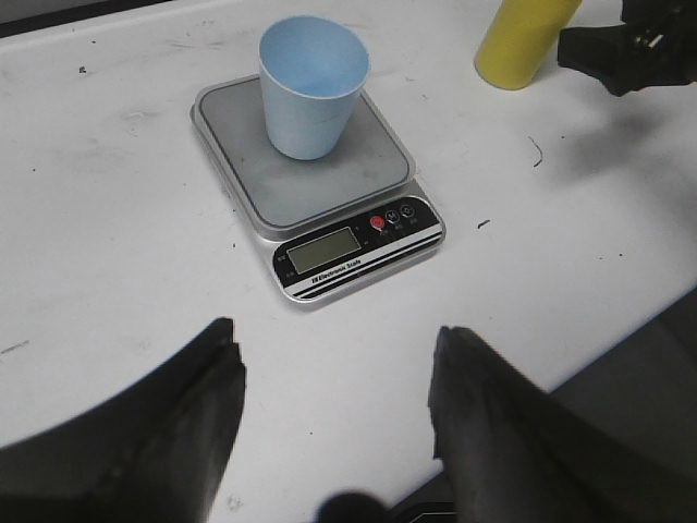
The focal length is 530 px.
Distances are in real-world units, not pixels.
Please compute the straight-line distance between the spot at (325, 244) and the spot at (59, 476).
The direct distance between the spot at (325, 244) and the spot at (59, 476) works out to 34.3 cm.

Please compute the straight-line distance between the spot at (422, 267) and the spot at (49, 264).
The direct distance between the spot at (422, 267) and the spot at (49, 264) works out to 27.7 cm.

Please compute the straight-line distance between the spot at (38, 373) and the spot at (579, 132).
The direct distance between the spot at (38, 373) and the spot at (579, 132) works out to 51.6 cm.

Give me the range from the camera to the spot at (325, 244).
From the lens, the spot at (325, 244) is about 40.4 cm away.

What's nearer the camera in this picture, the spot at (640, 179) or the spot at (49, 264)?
Of the spot at (49, 264) and the spot at (640, 179), the one nearer the lens is the spot at (49, 264).

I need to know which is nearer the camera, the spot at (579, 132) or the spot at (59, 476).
Of the spot at (579, 132) and the spot at (59, 476), the one in front from the camera's view is the spot at (59, 476).

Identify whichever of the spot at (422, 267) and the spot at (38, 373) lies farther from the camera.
For the spot at (422, 267) versus the spot at (38, 373), the deeper object is the spot at (422, 267).

